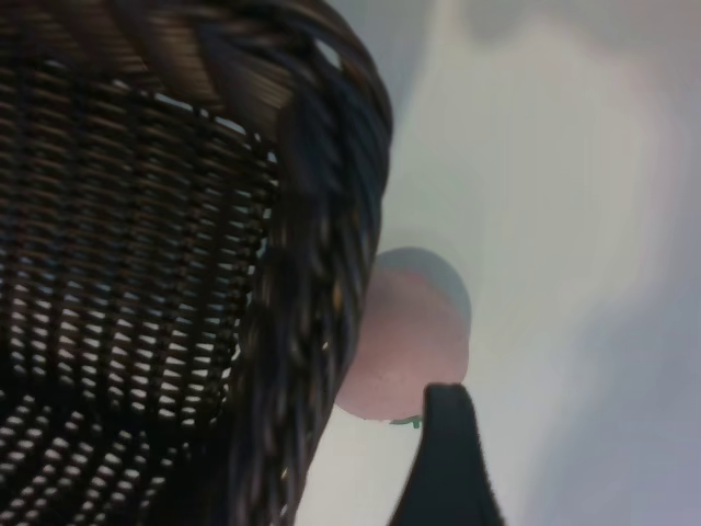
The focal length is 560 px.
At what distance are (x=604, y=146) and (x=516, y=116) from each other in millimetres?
41

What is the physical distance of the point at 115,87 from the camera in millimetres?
259

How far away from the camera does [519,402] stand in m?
0.27

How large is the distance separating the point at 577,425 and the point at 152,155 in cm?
23.5

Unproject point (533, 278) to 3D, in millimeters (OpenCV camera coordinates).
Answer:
(84, 13, 262)

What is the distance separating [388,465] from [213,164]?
0.17 metres

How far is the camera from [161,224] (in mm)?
265

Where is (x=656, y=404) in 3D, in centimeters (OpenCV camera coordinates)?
(14.0, 7.1, 26.3)

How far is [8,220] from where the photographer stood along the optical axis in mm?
268

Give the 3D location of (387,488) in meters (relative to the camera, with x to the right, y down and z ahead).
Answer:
(0.016, 0.115, 0.273)

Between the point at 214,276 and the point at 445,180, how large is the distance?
119mm

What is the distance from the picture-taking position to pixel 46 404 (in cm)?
27.8

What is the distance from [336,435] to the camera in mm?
271

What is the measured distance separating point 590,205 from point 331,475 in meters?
0.18

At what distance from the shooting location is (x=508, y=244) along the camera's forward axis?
0.26m

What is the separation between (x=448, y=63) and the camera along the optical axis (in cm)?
25.7

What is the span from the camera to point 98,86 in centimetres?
26.0
